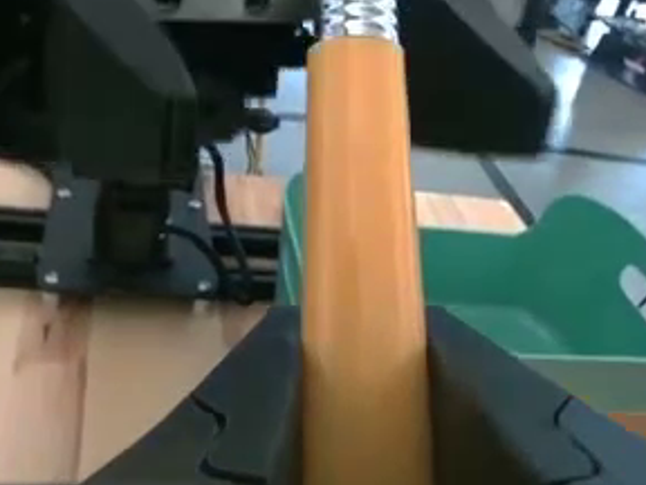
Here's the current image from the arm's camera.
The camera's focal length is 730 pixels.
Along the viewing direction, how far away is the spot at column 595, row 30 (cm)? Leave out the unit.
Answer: 444.7
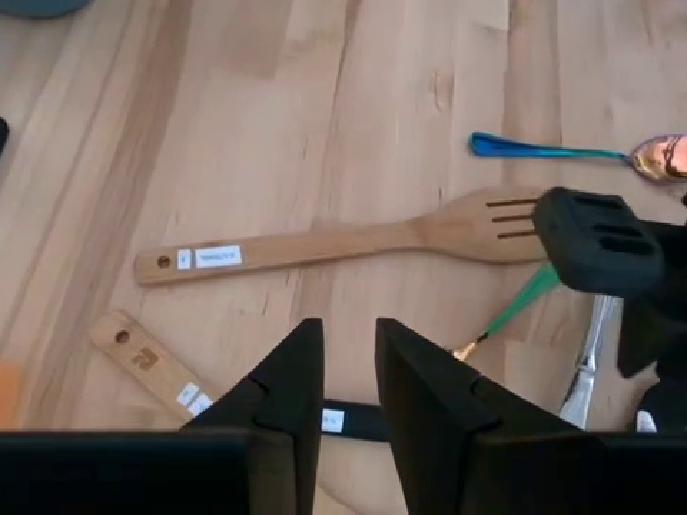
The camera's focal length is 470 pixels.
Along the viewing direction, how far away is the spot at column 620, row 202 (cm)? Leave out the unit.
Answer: 21.5
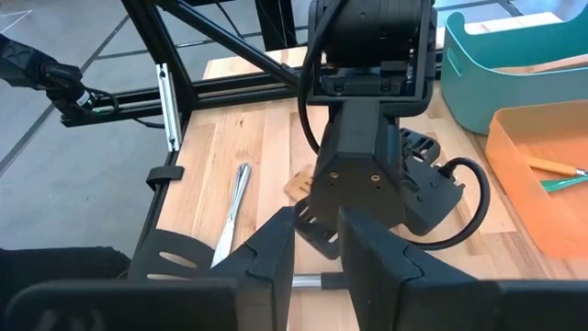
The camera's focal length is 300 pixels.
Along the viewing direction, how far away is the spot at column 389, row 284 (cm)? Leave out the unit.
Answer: 6.5
